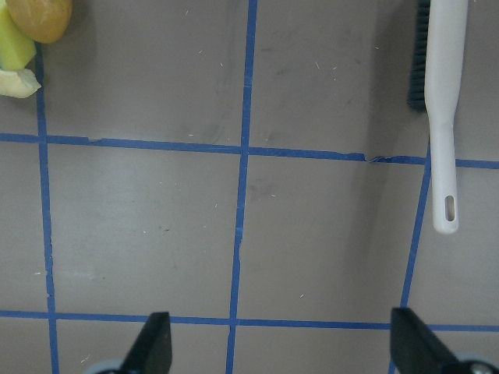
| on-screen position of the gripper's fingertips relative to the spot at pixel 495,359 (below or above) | above |
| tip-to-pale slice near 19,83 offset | left by 0.269 m, up by 0.147 m and forward by 0.250 m |
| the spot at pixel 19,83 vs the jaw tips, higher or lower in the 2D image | higher |
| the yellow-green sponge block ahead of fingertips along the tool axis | 0.245 m |
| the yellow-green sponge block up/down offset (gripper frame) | up by 0.182 m |
